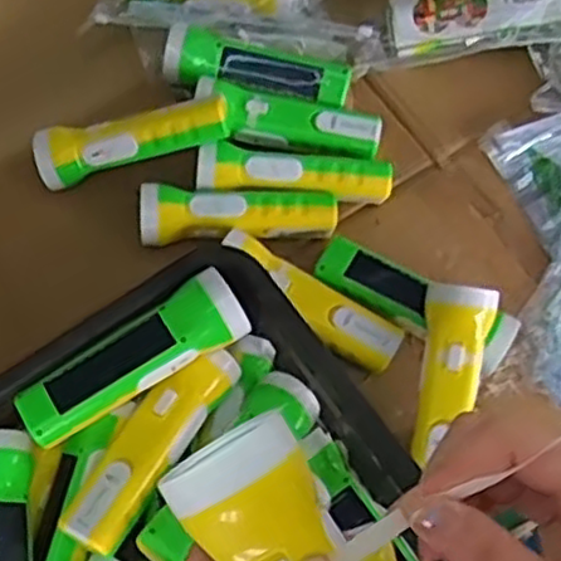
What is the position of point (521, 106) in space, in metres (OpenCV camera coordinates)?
(0.219, -0.157, 0.813)

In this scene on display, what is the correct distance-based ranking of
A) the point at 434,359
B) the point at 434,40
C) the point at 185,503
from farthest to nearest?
the point at 434,40 → the point at 434,359 → the point at 185,503

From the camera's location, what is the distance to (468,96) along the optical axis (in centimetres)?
81.7

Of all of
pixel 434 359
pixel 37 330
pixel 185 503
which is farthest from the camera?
pixel 37 330

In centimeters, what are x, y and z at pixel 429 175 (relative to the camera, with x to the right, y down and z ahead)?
(13.4, -9.4, 79.3)

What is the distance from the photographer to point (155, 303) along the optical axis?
57.4 cm

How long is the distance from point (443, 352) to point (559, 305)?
0.152 m

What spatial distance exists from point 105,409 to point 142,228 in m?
0.195

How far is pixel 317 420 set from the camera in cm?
62.7

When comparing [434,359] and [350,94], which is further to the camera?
[350,94]

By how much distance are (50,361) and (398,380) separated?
30.4 centimetres

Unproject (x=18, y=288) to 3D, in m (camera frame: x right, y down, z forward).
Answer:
(-0.233, 0.007, 0.724)

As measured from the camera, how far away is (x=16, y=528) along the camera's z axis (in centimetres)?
54.7

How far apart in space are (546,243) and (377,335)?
190mm

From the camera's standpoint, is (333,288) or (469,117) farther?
(469,117)

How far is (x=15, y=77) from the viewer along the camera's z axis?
2.604 ft

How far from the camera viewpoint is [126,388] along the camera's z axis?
21.89 inches

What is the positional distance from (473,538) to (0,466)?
1.254ft

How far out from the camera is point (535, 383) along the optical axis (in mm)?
717

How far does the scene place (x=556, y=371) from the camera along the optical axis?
0.720m

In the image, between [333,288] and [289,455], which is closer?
[289,455]

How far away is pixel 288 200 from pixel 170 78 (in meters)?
0.173

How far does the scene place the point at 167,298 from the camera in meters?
0.575
